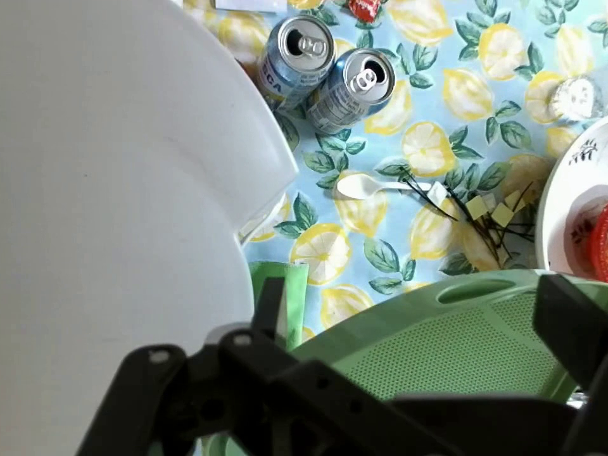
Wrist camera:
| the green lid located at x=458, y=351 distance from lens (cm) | 29.5 |
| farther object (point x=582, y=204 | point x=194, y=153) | point x=582, y=204 |
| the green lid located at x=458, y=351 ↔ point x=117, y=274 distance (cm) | 20.9 |
